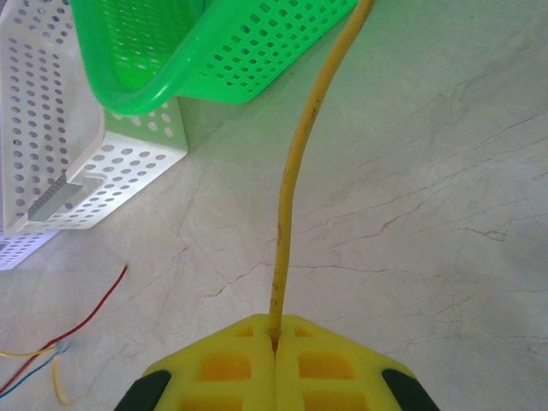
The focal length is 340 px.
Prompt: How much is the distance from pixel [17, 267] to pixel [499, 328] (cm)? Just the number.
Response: 64.1

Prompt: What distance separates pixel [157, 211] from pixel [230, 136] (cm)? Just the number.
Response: 10.9

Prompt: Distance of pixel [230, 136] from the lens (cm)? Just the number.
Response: 27.2

